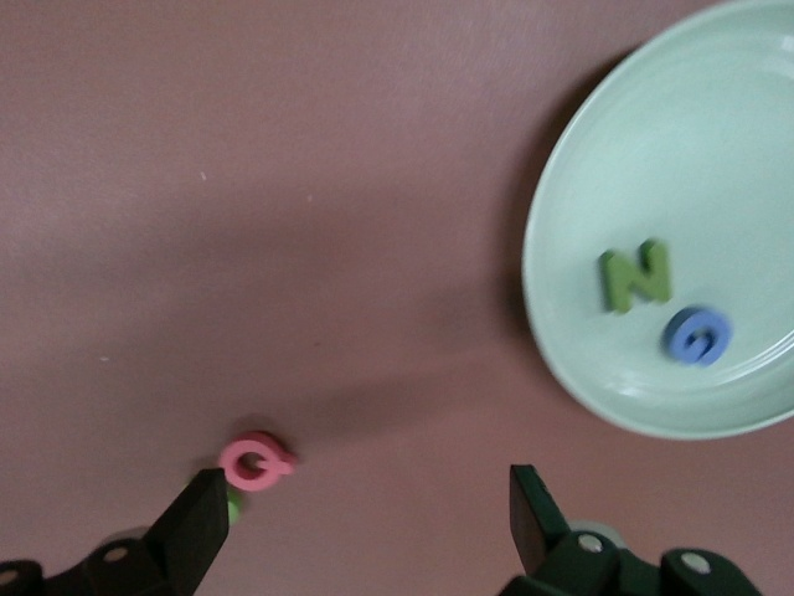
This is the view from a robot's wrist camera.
### Which direction, left or right, would the green letter travel in this view if relocated to the gripper's other side?
(a) left (b) right
(a) left

### Suppose I mirror this picture across its vertical axis. Would the green plate at 676,152 then appear on the right or left?
(a) right (b) left
(b) left

### Should someone who says the green letter appears right of the gripper in the wrist camera view be corrected?
(a) yes (b) no
(b) no

